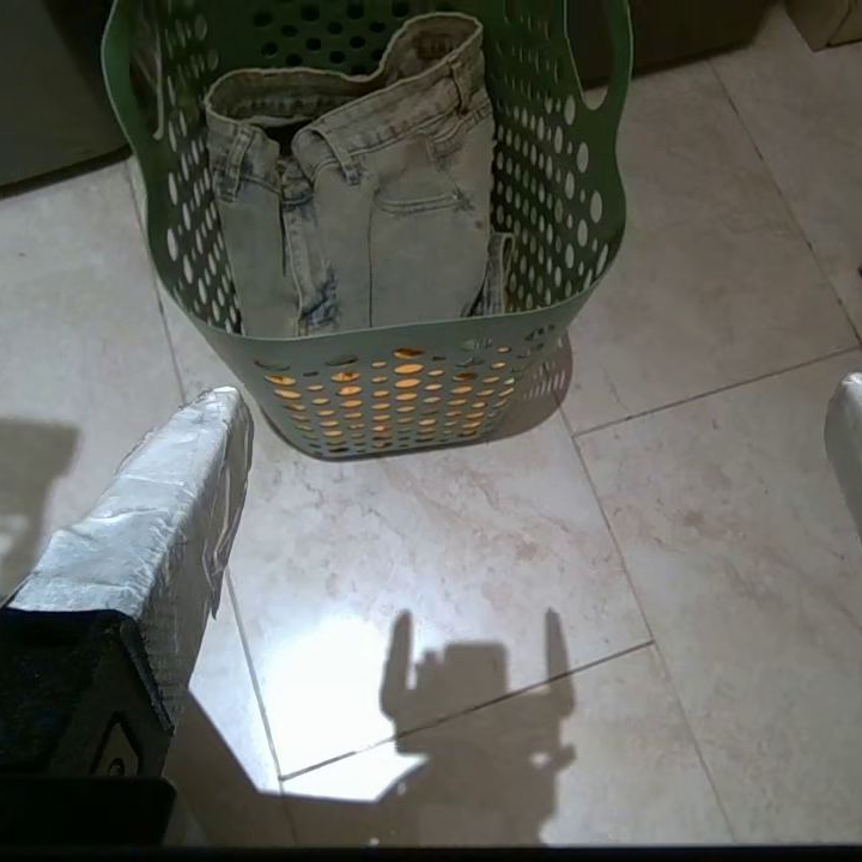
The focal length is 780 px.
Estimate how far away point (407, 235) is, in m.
0.648
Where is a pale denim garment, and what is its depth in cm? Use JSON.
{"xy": [354, 211], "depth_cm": 63.2}
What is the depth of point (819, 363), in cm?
81.7
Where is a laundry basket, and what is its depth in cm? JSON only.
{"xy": [402, 387], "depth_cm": 53.4}
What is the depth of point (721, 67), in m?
0.938
